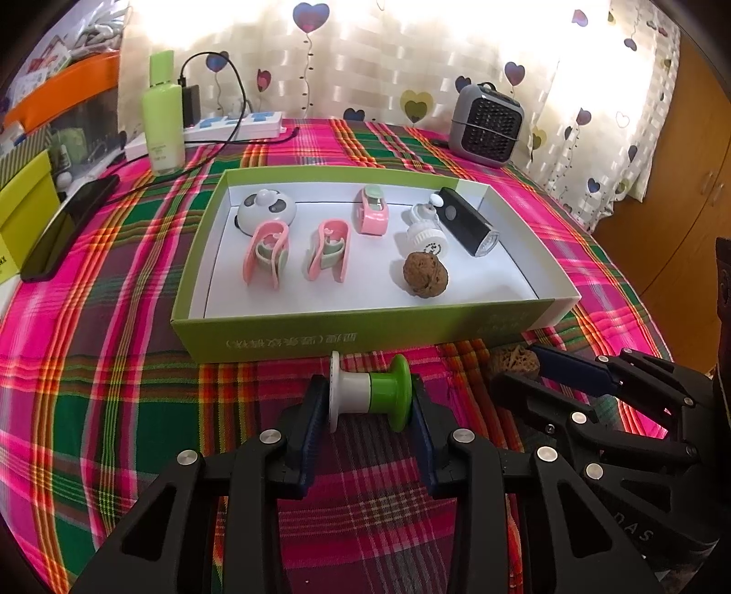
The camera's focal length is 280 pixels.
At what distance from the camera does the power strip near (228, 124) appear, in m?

Roughly 0.293 m.

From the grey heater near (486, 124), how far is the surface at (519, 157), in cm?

Roughly 27.5 cm.

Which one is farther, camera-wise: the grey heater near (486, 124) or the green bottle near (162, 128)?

The grey heater.

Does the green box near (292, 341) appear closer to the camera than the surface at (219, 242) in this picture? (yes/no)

Yes.

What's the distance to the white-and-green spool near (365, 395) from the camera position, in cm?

Roughly 10.1 cm.

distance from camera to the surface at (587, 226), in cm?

Roughly 71.6 cm.

